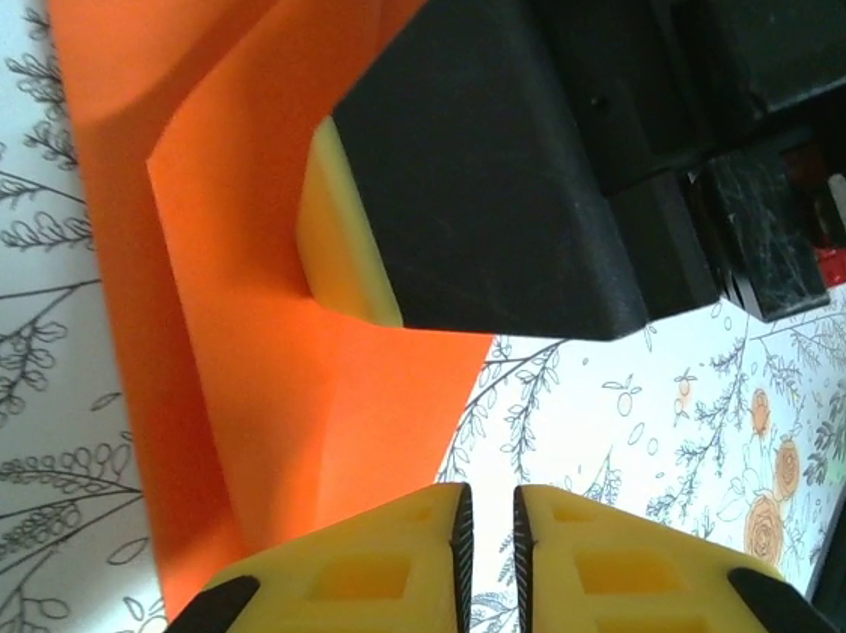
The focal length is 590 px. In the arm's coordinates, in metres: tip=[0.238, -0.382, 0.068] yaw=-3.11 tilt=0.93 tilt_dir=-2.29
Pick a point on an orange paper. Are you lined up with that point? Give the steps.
Orange paper: at (324, 418)
Spot straight below the gripper: (340, 480)
Error right in the picture ≈ -0.006 m
Error up in the picture ≈ 0.014 m
Picture right, in the arm's axes = (cos(yaw), sin(yaw)) = (cos(-3.11), sin(-3.11)) = (-1.000, -0.032)
Picture up, in the arm's axes = (-sin(yaw), cos(yaw)) = (0.032, -1.000)
Move = error right * picture right + error up * picture up = -0.006 * (-1.000, -0.032) + 0.014 * (0.032, -1.000) = (0.006, -0.014) m
Target = tip + move = (0.238, -0.382) + (0.006, -0.014) = (0.244, -0.396) m
Distance to move = sqrt(0.006^2 + (-0.014)^2) = 0.015 m
Lined up (within 0.02 m)? 0.015 < 0.02, so yes
